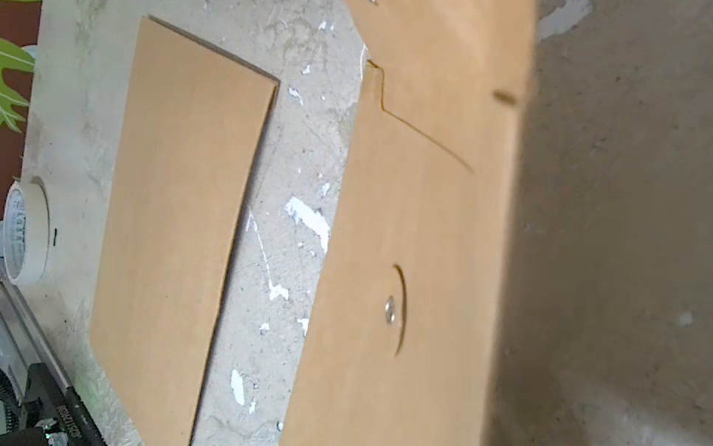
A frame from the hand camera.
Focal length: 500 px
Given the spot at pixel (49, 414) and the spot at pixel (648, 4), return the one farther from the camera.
the spot at pixel (49, 414)
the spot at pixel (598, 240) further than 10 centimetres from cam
yes
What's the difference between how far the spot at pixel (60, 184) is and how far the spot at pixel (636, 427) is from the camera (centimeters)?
38.3 centimetres
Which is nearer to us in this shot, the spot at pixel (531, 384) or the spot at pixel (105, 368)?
the spot at pixel (531, 384)
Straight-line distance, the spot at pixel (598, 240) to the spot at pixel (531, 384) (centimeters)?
4.8 centimetres
